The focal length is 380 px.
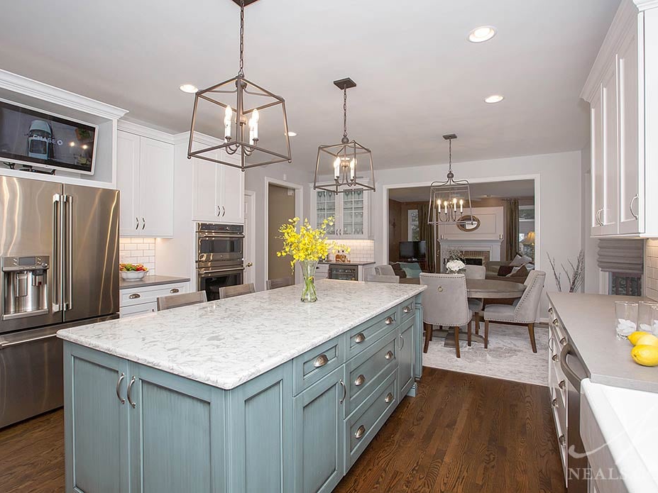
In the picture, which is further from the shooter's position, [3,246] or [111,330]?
[3,246]

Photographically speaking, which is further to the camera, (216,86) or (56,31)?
(56,31)

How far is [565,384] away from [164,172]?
419 cm

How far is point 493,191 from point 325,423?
9.53 meters

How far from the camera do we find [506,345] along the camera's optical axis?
4.76m

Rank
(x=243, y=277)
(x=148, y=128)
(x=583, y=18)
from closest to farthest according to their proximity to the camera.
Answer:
(x=583, y=18) → (x=148, y=128) → (x=243, y=277)

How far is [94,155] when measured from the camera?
3283 millimetres

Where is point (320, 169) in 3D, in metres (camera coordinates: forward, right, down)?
(7.23, -0.17, -1.48)

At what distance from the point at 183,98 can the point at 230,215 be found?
1557 millimetres

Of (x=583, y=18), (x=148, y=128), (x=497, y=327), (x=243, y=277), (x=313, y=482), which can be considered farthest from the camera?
(x=497, y=327)

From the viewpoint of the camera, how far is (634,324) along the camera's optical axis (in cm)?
176

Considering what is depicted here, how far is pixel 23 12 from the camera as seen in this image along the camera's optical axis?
7.15 ft

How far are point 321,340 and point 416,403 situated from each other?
6.10 feet

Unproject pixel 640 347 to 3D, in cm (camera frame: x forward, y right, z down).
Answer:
(140, 114, 37)

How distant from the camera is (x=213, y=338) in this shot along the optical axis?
164cm

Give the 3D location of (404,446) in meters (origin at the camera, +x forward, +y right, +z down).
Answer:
(2.43, 0.49, 1.29)

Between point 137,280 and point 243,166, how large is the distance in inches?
94.6

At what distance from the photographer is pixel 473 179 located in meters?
6.34

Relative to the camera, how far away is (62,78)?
10.2 ft

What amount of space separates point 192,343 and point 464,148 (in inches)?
199

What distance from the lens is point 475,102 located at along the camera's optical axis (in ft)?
12.2

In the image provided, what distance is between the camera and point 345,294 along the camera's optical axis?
9.67ft

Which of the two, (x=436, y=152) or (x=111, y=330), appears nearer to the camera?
(x=111, y=330)
